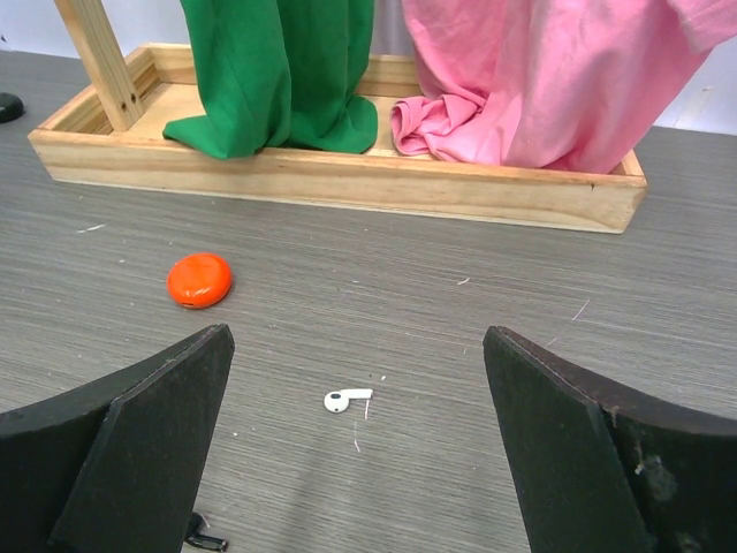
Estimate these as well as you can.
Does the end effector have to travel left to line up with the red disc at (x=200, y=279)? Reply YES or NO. YES
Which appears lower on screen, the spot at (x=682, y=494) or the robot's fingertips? the spot at (x=682, y=494)
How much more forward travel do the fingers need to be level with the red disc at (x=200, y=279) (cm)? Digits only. 14.2
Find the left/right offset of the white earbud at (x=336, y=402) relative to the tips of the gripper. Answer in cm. 1.4 to the left
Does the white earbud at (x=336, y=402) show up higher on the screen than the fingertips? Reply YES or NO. NO
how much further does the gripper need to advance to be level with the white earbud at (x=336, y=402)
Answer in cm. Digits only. 4.6
